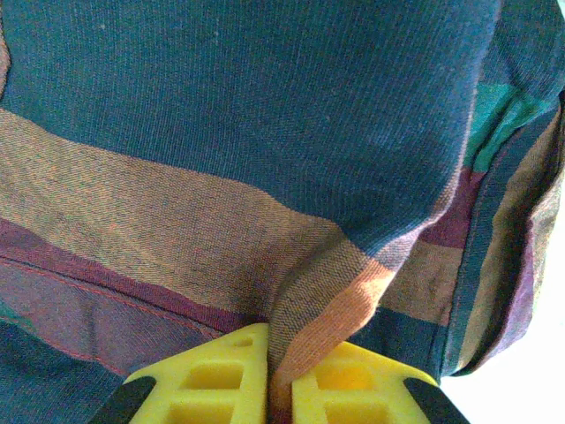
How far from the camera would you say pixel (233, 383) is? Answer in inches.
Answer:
around 2.7 in
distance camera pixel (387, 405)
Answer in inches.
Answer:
around 2.3 in
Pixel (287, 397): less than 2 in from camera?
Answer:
no
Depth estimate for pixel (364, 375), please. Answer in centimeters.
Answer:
around 6.9 cm
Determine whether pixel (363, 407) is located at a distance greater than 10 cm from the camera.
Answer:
no
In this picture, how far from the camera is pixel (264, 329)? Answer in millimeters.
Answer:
around 84 mm
